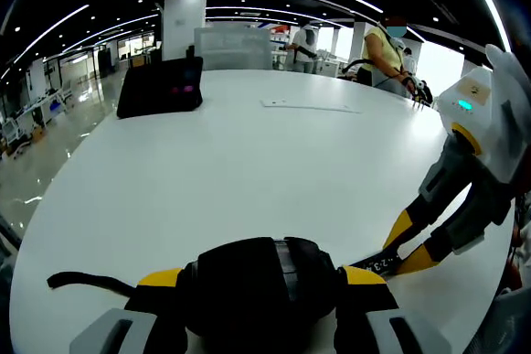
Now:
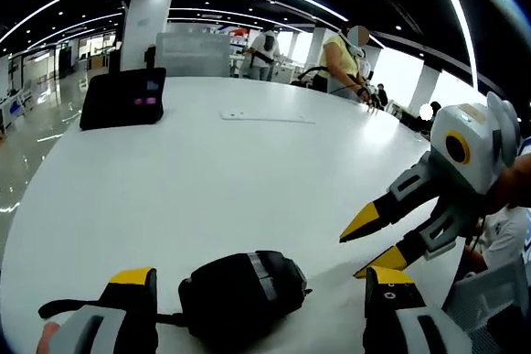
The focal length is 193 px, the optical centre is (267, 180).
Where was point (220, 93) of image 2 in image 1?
[262, 84]
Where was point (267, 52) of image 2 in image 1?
[309, 47]
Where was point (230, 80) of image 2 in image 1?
[272, 71]
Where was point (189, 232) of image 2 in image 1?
[216, 217]
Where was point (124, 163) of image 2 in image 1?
[158, 147]
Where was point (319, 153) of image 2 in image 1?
[365, 142]
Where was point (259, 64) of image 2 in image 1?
[302, 59]
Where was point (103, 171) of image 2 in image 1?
[135, 155]
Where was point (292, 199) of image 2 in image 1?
[335, 188]
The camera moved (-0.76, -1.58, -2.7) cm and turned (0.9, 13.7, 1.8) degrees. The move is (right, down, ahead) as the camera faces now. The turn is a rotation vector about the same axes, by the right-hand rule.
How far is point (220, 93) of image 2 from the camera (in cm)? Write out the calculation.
Same point in image 1: (262, 84)
Lens distortion: too large to triangulate
Estimated depth ≈ 67.6 cm
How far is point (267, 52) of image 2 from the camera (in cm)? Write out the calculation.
Same point in image 1: (309, 47)
Lens distortion: too large to triangulate
Estimated depth ≈ 241.1 cm
